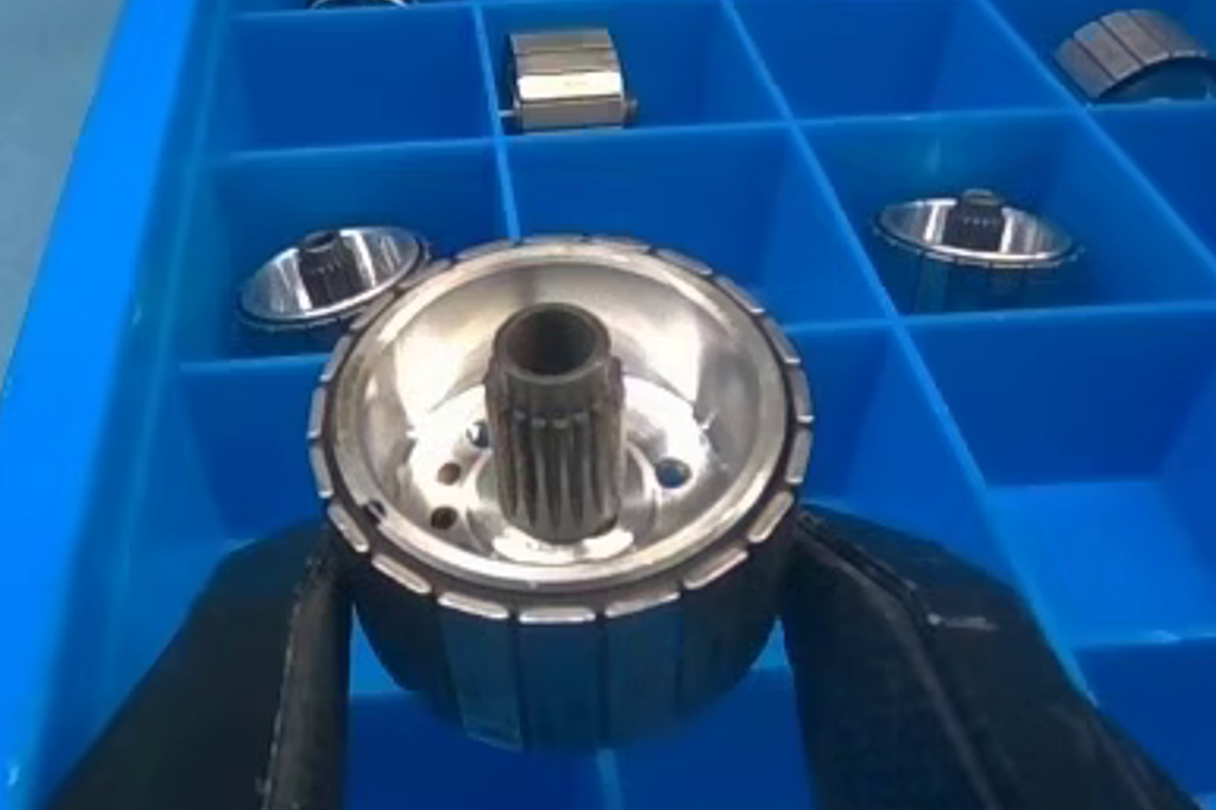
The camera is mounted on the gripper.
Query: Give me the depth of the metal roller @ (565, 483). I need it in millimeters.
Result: I'd estimate 92 mm.
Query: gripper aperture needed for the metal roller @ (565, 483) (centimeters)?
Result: About 3.6 cm across.
